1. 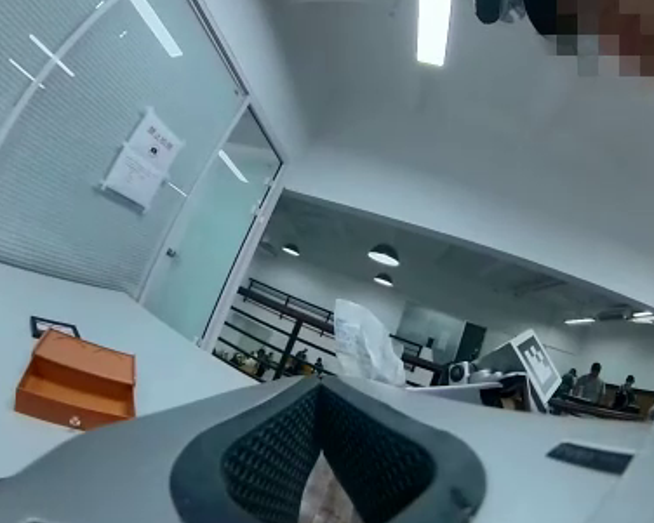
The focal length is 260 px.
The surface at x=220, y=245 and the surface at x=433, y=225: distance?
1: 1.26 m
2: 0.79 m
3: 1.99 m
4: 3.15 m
3
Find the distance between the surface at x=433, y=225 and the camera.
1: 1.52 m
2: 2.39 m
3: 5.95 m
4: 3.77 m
2
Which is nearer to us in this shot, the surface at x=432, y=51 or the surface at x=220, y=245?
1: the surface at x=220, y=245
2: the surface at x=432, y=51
2
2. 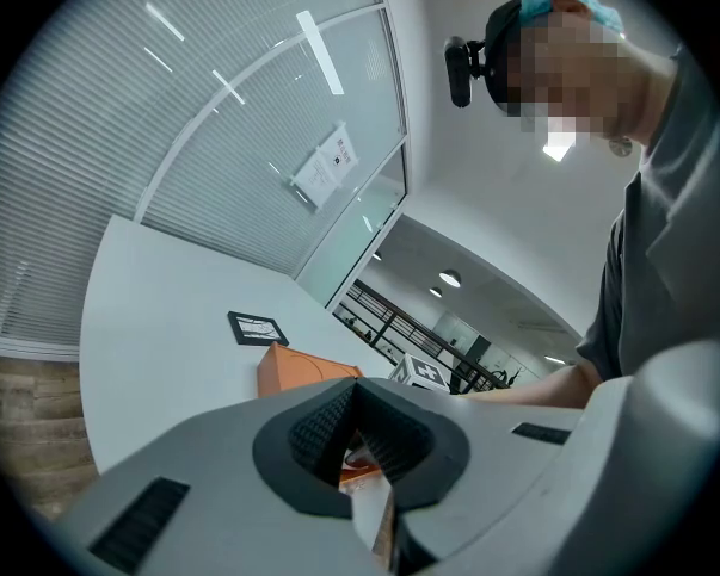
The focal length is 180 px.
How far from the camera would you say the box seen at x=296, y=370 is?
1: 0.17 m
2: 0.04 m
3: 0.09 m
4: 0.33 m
4
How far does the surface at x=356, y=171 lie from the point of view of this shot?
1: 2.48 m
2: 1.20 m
2
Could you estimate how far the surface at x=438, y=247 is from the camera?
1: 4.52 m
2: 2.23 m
1
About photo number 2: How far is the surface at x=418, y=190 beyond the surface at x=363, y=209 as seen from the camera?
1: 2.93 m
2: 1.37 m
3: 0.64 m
3
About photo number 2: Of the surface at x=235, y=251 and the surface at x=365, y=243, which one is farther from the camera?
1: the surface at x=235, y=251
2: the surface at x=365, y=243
2
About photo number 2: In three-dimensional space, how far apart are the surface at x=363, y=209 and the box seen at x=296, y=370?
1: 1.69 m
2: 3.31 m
1
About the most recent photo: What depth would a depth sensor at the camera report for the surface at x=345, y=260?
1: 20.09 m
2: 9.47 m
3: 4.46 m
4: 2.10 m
4
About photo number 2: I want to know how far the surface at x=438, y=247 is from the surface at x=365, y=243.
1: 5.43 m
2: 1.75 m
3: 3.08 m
3
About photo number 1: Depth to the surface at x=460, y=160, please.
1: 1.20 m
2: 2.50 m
2
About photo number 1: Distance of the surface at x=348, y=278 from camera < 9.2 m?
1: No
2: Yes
2
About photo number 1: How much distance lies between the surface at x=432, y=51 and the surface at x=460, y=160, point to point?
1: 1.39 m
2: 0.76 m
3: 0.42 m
1
